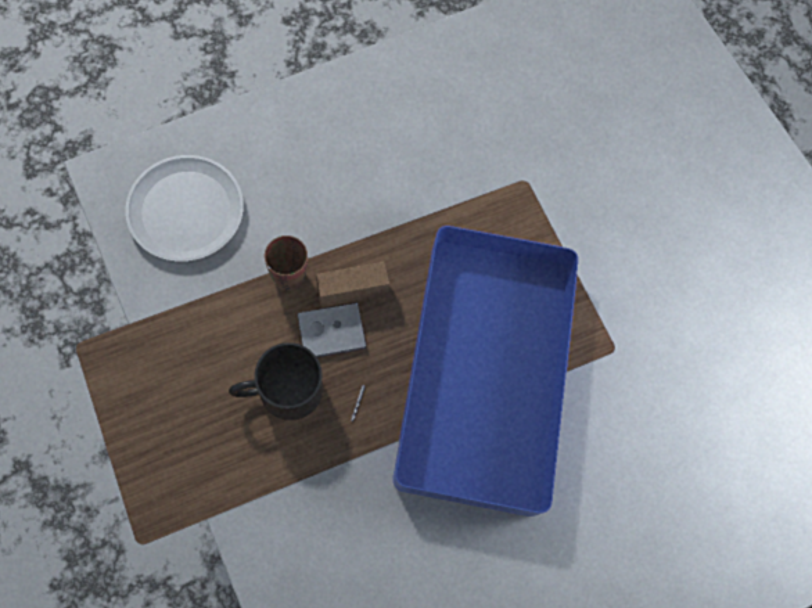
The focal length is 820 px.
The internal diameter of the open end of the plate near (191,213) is 15.8 cm.
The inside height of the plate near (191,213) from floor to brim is 1.3 cm.
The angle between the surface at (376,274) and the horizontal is 0°.
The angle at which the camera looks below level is 70°.
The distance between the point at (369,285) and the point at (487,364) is 19.4 cm.
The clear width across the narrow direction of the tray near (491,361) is 19.3 cm.
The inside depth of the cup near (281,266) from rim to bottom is 7.5 cm.
